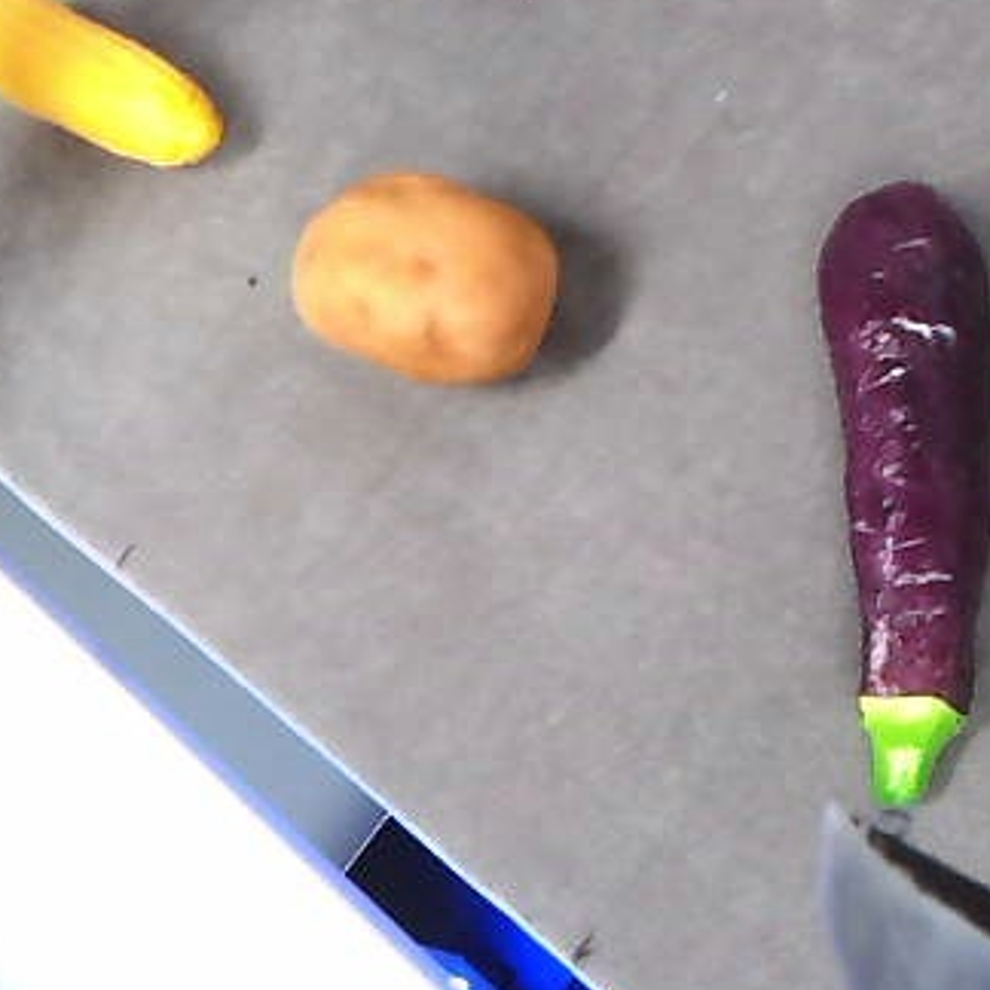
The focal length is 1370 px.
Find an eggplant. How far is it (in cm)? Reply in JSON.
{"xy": [912, 453], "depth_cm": 36.1}
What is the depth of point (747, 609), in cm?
40.7
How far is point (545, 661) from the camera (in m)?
0.429
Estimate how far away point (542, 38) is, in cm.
48.3
